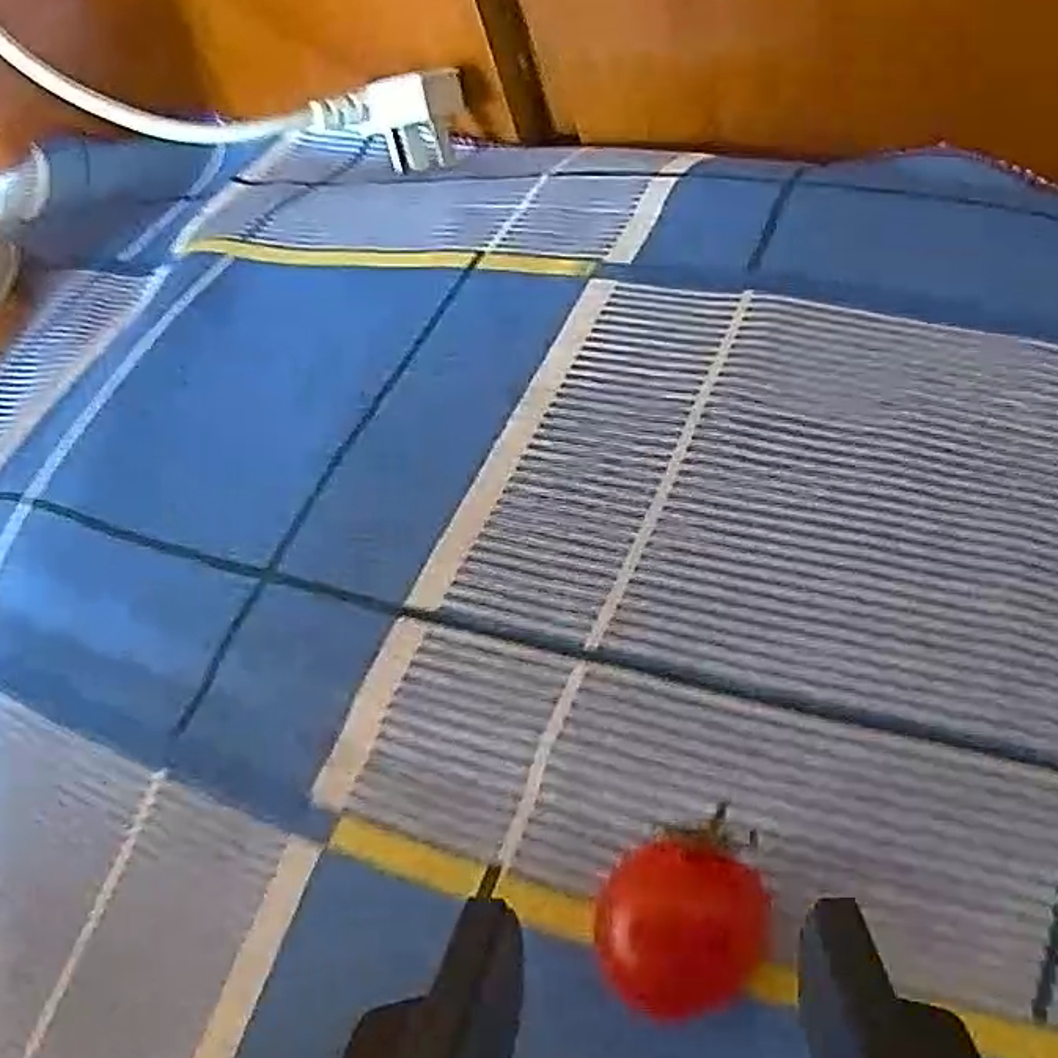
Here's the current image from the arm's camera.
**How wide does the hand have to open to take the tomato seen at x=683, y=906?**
approximately 2.7 centimeters

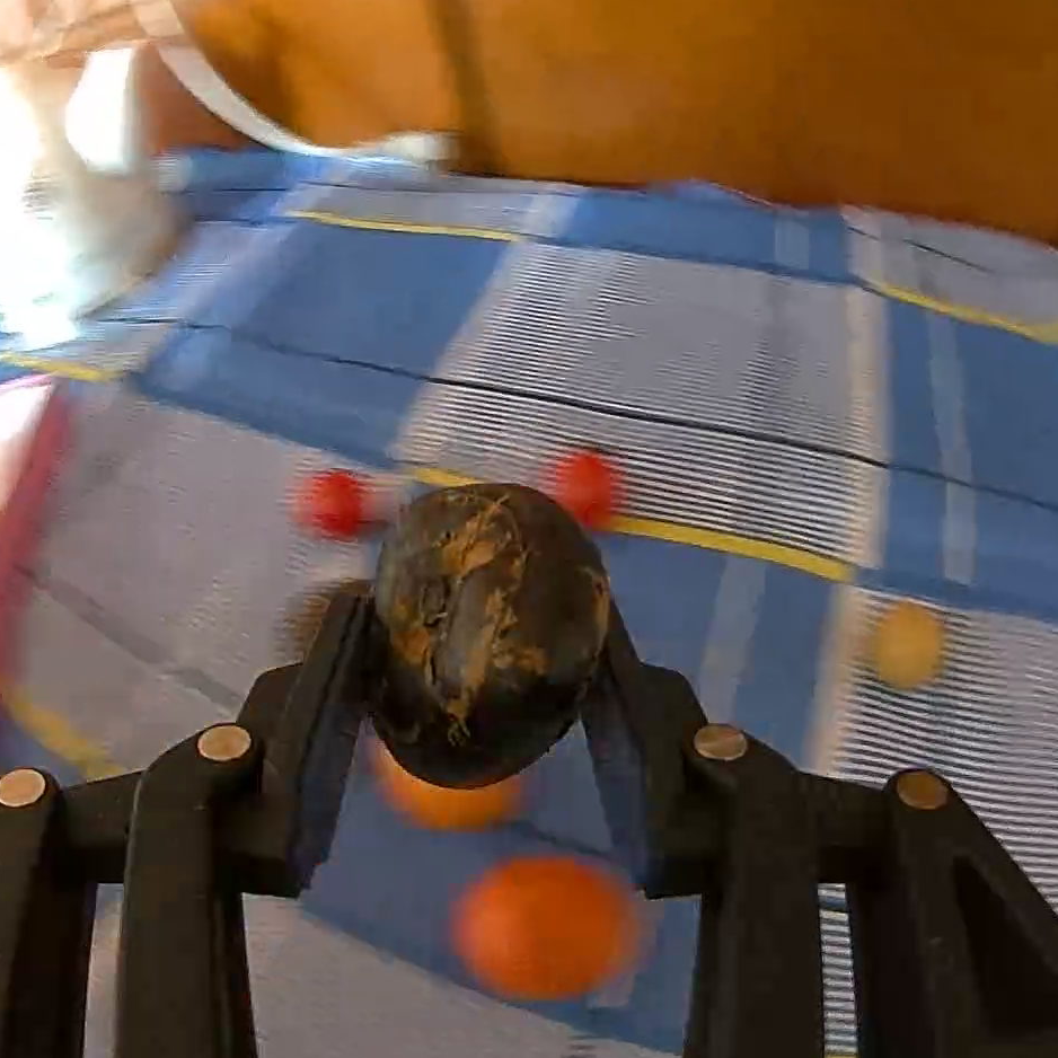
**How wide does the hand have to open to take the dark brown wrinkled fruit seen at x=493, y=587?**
approximately 3.2 centimeters

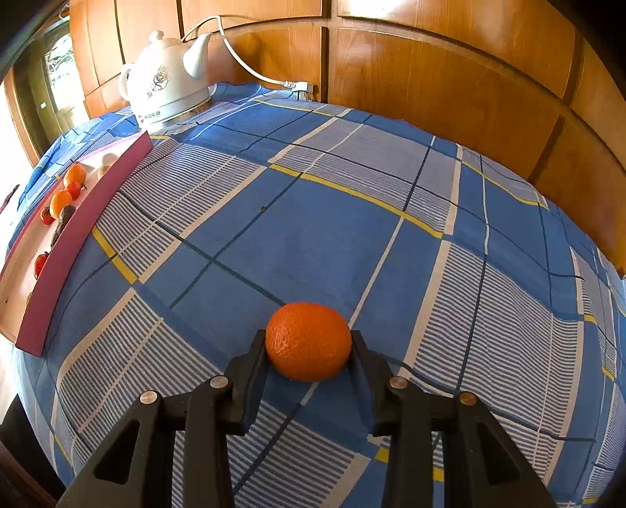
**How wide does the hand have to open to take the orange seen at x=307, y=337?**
approximately 3.6 centimeters

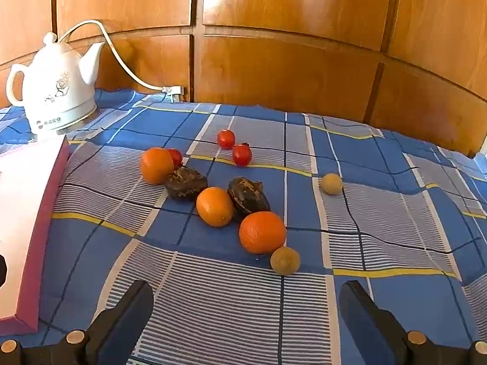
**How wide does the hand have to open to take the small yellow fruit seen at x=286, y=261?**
approximately 2.5 centimeters

